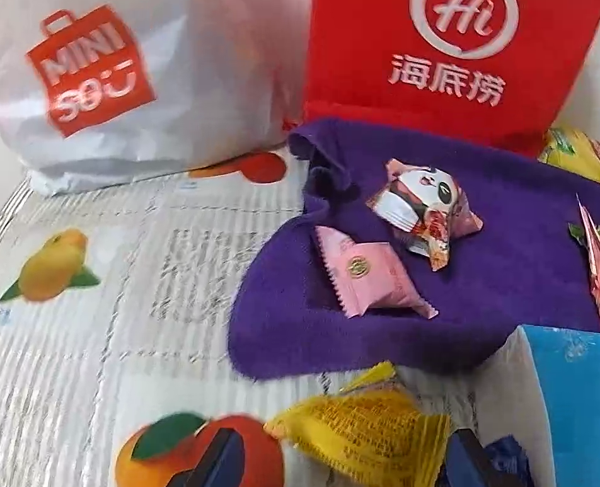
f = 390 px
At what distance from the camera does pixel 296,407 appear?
16.1 centimeters
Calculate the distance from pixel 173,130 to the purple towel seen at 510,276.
26.5 centimeters
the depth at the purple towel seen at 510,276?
23.9 centimeters
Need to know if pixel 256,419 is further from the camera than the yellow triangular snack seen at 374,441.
yes
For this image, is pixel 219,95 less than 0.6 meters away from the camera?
yes
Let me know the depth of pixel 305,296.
17.6 centimeters
